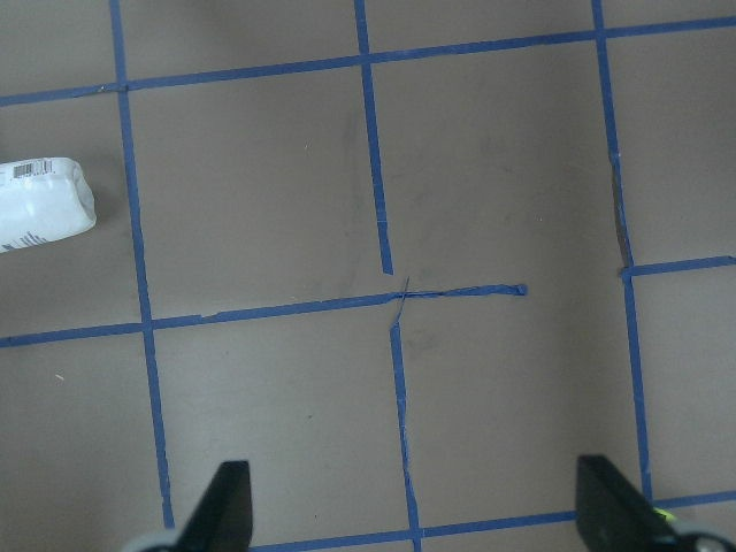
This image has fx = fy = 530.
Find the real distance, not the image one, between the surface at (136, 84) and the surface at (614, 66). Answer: 47.9 centimetres
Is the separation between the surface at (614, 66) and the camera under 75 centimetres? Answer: Yes
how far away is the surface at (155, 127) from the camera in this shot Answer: 53.3 centimetres
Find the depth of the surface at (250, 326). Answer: 53.8 centimetres
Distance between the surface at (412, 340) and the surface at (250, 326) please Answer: 16.4 centimetres
